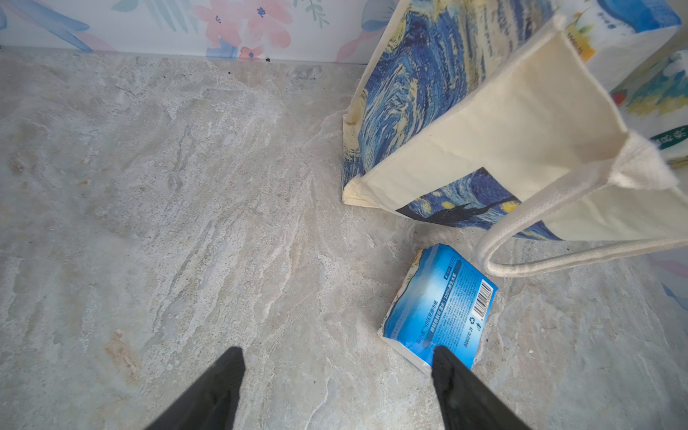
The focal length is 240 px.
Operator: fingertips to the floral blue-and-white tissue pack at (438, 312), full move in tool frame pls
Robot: right: 11.5 cm / down: 12.8 cm / forward: 14.0 cm
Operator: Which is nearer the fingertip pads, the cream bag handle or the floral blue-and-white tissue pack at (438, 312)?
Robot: cream bag handle
